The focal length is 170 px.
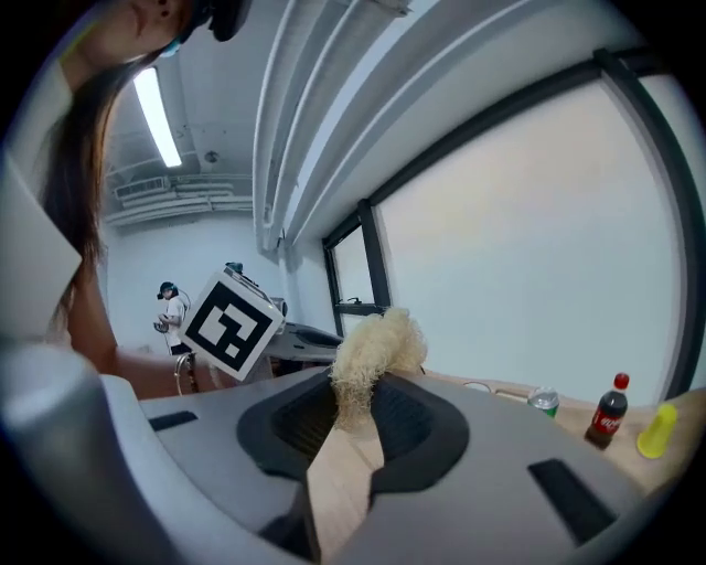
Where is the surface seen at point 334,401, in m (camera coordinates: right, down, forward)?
(-0.013, 0.075, 0.094)

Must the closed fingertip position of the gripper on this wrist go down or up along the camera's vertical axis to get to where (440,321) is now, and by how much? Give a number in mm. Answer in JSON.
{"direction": "down", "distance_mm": 161}

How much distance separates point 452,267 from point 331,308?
4.935 feet

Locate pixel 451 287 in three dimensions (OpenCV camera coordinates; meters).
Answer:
(0.512, 0.016, 0.809)

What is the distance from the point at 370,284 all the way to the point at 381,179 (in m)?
0.803

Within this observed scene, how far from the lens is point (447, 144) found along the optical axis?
61.3 cm

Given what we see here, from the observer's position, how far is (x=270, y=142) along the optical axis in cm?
72.8

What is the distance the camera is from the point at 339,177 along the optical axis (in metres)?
0.975

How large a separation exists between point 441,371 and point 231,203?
10.688ft

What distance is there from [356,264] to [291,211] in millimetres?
932

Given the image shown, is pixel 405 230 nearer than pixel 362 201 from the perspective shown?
Yes

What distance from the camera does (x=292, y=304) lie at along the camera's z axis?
2.369 meters

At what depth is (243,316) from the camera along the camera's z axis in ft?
0.354

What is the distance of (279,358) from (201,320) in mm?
66

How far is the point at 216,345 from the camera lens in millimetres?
99

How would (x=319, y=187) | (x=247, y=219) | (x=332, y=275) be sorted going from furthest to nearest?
(x=247, y=219) → (x=332, y=275) → (x=319, y=187)

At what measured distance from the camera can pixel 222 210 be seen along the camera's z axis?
212.5 cm

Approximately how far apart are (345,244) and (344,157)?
2.844 feet

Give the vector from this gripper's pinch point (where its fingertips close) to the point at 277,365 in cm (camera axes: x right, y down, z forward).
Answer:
(-6.1, 1.9, 2.5)

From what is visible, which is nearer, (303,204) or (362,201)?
(362,201)

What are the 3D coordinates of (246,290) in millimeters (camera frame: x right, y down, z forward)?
(-79, 5, 110)

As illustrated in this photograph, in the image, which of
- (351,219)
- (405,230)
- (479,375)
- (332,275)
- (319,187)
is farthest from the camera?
(332,275)

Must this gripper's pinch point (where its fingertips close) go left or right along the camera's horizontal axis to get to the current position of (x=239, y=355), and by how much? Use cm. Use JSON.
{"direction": "left", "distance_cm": 7.8}

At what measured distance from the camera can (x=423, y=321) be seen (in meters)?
1.004

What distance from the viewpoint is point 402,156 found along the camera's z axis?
77.5cm

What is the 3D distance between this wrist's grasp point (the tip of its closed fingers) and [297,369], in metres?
0.066

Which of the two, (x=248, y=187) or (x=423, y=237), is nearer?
(x=423, y=237)
